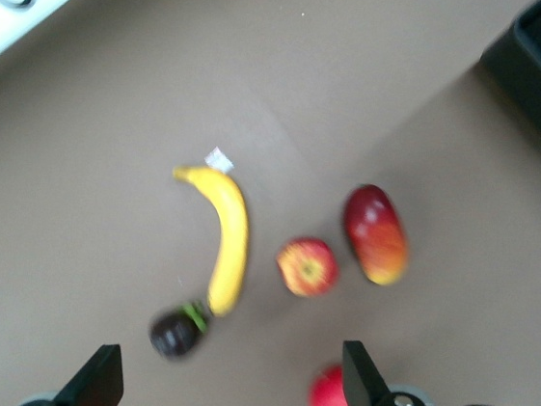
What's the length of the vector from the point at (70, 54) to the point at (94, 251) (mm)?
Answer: 255 millimeters
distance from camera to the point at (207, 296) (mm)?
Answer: 484 millimeters
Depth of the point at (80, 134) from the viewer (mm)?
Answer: 473 millimeters
